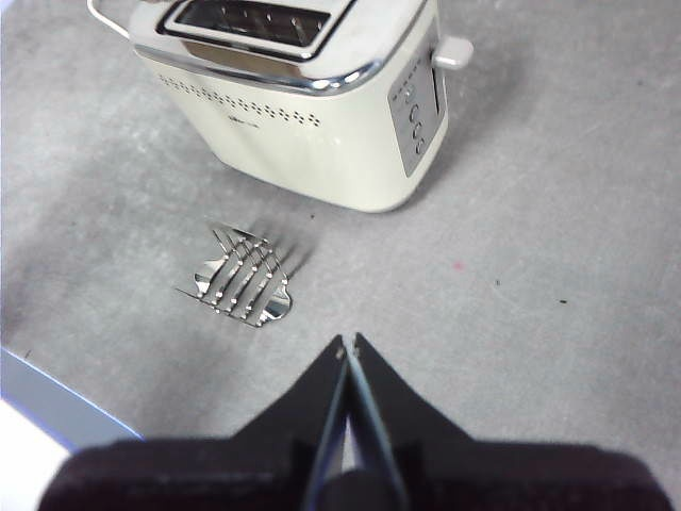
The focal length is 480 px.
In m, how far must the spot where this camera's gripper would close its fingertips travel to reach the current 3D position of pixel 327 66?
0.25

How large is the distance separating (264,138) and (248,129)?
0.01m

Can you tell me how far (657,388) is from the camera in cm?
35.1

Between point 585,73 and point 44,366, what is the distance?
626 millimetres

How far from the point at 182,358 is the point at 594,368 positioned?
356 mm

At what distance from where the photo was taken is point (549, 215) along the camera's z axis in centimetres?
43.1

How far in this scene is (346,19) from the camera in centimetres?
33.8

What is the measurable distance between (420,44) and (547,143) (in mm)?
184

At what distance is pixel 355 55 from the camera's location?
1.051ft

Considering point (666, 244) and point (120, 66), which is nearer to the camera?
point (666, 244)

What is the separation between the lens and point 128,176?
1.919ft

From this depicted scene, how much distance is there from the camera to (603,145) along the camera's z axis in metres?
0.45

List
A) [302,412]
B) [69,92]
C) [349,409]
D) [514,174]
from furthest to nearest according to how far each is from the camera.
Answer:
[69,92] → [514,174] → [349,409] → [302,412]

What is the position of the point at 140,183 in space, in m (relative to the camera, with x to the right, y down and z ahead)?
(-0.248, -0.084, 0.574)

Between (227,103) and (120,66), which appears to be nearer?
(227,103)

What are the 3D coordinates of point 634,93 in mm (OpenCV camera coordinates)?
(276, -155, 466)

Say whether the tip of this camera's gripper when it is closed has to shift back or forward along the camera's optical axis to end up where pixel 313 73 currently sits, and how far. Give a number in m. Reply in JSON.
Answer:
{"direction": "forward", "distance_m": 0.199}

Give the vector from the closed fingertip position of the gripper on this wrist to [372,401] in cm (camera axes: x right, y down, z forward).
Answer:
(0.4, -0.1, -3.2)

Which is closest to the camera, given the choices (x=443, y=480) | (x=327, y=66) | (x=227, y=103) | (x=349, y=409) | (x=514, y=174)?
(x=443, y=480)

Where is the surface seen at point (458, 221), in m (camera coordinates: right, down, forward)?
(0.102, -0.030, 0.451)

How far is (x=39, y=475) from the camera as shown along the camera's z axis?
1.477 ft

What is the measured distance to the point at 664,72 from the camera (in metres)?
0.47

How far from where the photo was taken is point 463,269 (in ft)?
1.41

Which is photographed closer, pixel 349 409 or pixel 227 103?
pixel 349 409

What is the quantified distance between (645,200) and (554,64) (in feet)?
0.59

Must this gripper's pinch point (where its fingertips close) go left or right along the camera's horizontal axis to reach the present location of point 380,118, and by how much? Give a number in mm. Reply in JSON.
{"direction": "right", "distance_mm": 22}

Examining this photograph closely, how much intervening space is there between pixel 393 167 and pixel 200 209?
0.24 metres
